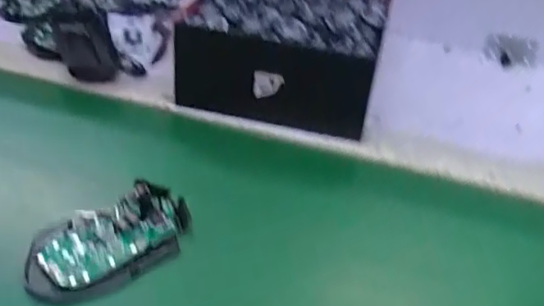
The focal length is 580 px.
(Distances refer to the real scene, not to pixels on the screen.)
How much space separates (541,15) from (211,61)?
42.9 centimetres

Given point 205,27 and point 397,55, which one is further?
point 397,55

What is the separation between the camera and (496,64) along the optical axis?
724 millimetres

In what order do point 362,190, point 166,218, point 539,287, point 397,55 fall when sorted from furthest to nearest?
point 397,55 > point 539,287 > point 362,190 > point 166,218

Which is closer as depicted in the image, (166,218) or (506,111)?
(166,218)

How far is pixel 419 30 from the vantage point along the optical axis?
26.50 inches

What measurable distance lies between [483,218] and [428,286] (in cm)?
8.9

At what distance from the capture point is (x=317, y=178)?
1.617 ft

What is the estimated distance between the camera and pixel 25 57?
0.62m

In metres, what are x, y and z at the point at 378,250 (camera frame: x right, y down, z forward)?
(0.097, 0.088, 0.527)

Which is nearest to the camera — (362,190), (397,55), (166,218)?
(166,218)

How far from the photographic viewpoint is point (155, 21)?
2.086 feet

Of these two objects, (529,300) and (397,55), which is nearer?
(529,300)

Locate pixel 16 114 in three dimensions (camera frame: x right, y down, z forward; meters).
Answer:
(-0.239, -0.036, 0.548)

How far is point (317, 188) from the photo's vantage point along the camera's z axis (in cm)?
49.6

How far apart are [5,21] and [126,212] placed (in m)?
0.37

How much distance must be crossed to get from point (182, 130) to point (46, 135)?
0.452 feet

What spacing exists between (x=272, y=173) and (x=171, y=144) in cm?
9.9

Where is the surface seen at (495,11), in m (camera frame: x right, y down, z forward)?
(0.266, -0.169, 0.684)

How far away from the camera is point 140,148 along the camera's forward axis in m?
0.54

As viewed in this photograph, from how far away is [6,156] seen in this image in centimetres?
60.2

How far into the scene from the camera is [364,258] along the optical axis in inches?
20.82

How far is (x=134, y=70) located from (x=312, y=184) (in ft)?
0.81
